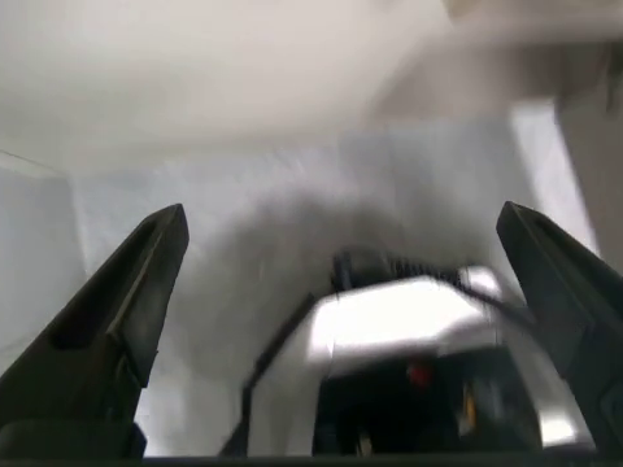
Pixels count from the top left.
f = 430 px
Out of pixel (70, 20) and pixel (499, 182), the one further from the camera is pixel (499, 182).
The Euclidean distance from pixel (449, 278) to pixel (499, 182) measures 35 cm.
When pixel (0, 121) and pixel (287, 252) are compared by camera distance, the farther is pixel (287, 252).
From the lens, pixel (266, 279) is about 74 cm away.
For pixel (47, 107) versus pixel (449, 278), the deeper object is pixel (449, 278).
